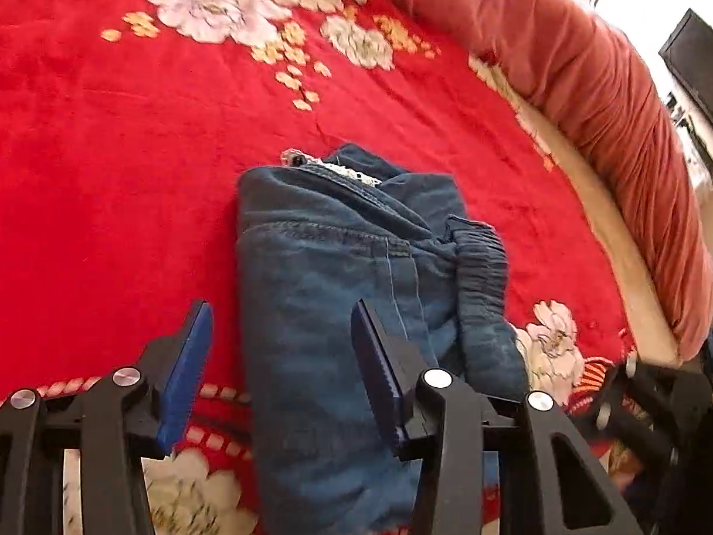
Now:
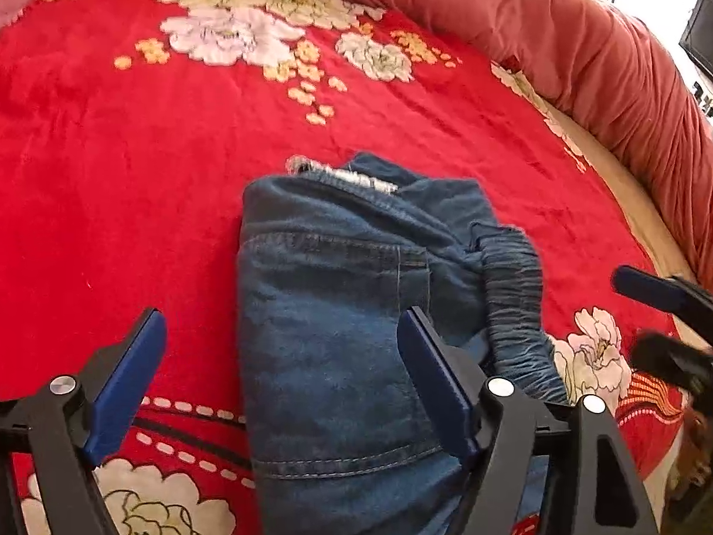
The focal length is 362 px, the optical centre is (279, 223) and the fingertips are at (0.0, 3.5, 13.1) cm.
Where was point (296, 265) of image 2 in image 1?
[298, 252]
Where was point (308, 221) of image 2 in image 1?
[307, 211]
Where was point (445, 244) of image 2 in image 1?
[424, 237]
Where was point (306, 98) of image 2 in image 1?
[293, 83]
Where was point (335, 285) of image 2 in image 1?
[336, 270]
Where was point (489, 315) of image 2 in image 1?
[459, 298]
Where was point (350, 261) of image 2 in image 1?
[346, 248]
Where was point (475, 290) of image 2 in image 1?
[448, 277]
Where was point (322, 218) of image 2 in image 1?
[319, 209]
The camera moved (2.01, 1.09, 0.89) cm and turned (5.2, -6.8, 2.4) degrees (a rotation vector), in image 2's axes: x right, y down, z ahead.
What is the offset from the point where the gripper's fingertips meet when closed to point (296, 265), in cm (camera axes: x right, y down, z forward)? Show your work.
Match in image 1: (298, 252)
Lens distortion: small
Without the rotation = (298, 252) rotated by (-5.2, 6.8, -2.4) degrees = (344, 284)
Parallax in x = 344 - 296 = 48 px
Pixels from centre = 344 - 279 = 65 px
Depth = (focal length * move right - pixels from centre * move ahead) / parallax = (362 * 2.01 - 65 * 0.89) / 48 = (727.62 - 57.85) / 48 = 669.77 / 48 = 14.0 cm
Right of the camera = (x - centre x) * depth / focal length = (296 - 279) * 14.0 / 362 = 0.7 cm
Down from the camera = (y - centre y) * depth / focal length = (265 - 223) * 14.0 / 362 = 1.6 cm
From the fingertips = (right, down, depth) - fingertips = (0.7, 1.6, 14.0) - (0.0, 3.5, 13.1) = (0.7, -1.9, 0.9) cm
Would closing now pinch that exact spot? maybe
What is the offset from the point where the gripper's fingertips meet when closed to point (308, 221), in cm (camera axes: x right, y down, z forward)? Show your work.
Match in image 1: (307, 211)
Lens distortion: small
Without the rotation = (307, 211) rotated by (-5.2, 6.8, -2.4) degrees = (351, 242)
Parallax in x = 351 - 308 = 43 px
Pixels from centre = 351 - 279 = 72 px
Depth = (focal length * move right - pixels from centre * move ahead) / parallax = (362 * 2.01 - 72 * 0.89) / 43 = (727.62 - 64.08) / 43 = 663.54 / 43 = 15.4 cm
Right of the camera = (x - centre x) * depth / focal length = (308 - 279) * 15.4 / 362 = 1.2 cm
Down from the camera = (y - centre y) * depth / focal length = (221 - 223) * 15.4 / 362 = -0.1 cm
From the fingertips = (right, down, depth) - fingertips = (1.2, -0.1, 15.4) - (0.0, 3.5, 13.1) = (1.2, -3.6, 2.3) cm
Would closing now pinch that exact spot? no
